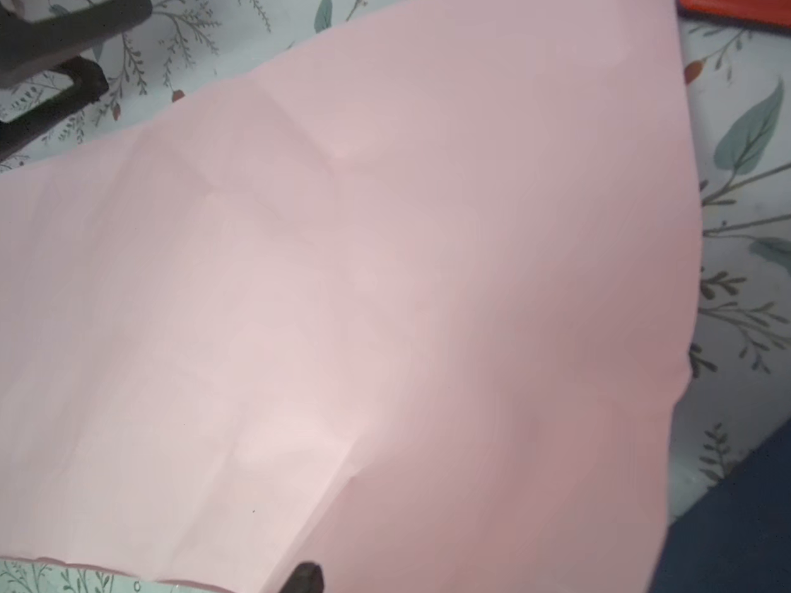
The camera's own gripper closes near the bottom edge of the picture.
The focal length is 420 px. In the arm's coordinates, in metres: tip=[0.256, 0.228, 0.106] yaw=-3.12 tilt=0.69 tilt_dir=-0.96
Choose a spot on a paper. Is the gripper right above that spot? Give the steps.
Paper: pixel (300, 307)
Going straight down, the gripper lands at: (498, 494)
Gap right in the picture ≈ -0.097 m
Gap up in the picture ≈ 0.080 m
Picture right, in the arm's axes = (cos(yaw), sin(yaw)) = (cos(-3.12), sin(-3.12)) = (-1.000, -0.022)
Picture up, in the arm's axes = (-sin(yaw), cos(yaw)) = (0.022, -1.000)
Move = gap right · picture right + gap up · picture up = -0.097 · (-1.000, -0.022) + 0.080 · (0.022, -1.000) = (0.099, -0.078) m
New position = tip + move = (0.256, 0.228) + (0.099, -0.078) = (0.355, 0.150) m
Distance to move = √(0.099² + (-0.078)²) = 0.126 m
Lined up (within 0.02 m)? 0.126 ≥ 0.02, so no
